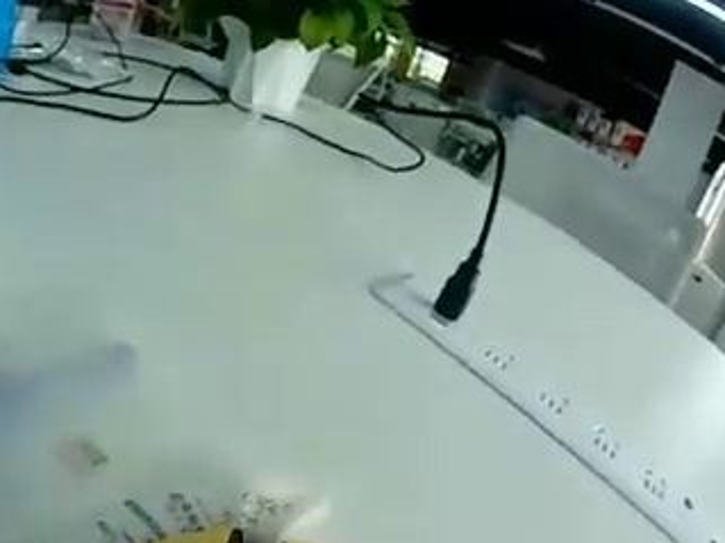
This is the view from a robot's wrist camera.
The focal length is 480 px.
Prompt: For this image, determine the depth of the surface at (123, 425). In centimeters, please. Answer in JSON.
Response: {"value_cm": 13.2}

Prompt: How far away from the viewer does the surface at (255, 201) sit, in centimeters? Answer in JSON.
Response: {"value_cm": 34.1}

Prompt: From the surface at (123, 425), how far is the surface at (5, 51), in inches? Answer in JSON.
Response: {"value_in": 24.0}

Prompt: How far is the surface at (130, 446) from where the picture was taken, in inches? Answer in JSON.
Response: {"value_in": 5.0}

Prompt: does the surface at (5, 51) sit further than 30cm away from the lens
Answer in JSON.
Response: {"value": true}

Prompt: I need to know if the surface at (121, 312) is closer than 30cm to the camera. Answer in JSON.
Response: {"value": true}

